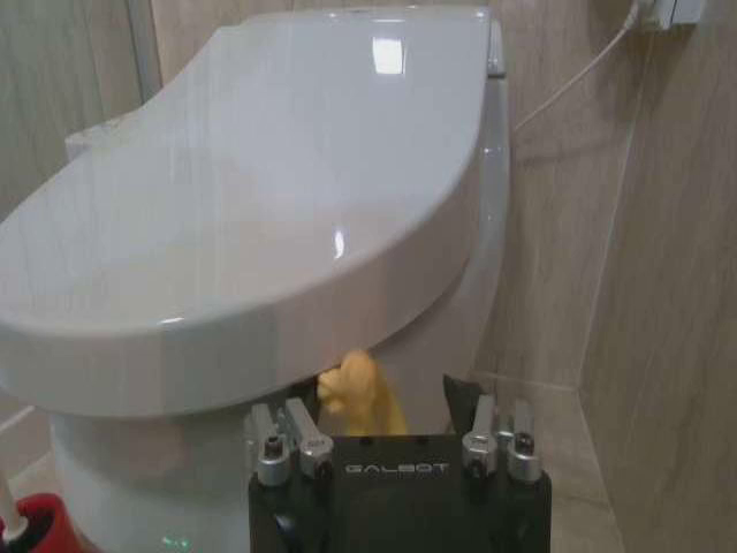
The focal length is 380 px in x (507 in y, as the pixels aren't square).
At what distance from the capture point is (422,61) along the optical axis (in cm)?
38.8

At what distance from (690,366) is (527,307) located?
315 mm

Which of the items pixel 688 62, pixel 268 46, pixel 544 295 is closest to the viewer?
pixel 268 46

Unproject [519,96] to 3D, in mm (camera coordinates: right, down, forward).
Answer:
(269, -258, 678)

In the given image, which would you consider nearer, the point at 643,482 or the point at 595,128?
the point at 643,482

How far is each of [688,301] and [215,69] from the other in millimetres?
644

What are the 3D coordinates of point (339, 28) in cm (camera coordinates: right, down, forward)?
(-4.1, -23.5, 45.3)

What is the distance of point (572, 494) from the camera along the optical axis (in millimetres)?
594

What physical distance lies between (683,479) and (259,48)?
66.3 centimetres

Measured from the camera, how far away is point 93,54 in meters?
0.79

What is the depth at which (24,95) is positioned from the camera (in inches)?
27.34

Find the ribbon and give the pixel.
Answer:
[358,391]

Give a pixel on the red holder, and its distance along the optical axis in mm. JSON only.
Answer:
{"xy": [33, 524], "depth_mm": 543}

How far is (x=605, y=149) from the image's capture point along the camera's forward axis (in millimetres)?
641

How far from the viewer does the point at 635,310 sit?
2.061 ft

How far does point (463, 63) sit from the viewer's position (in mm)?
375

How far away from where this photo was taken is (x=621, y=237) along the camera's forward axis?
661mm

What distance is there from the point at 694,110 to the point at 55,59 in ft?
3.66

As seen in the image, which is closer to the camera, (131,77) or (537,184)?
(537,184)
